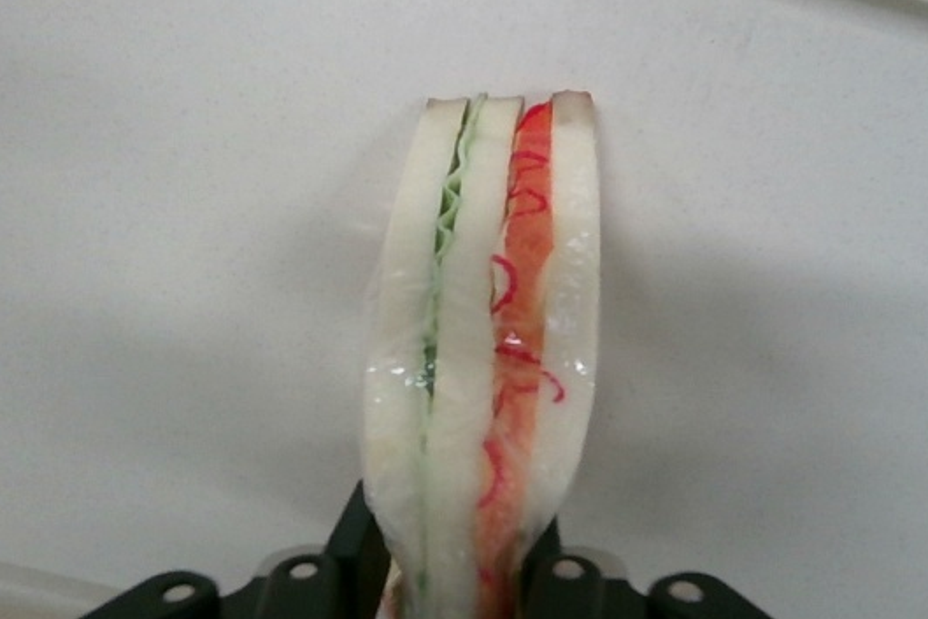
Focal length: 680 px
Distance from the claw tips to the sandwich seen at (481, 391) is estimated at 5.0 centimetres.
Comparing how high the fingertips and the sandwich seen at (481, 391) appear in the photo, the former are lower.
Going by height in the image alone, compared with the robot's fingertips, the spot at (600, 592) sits lower.
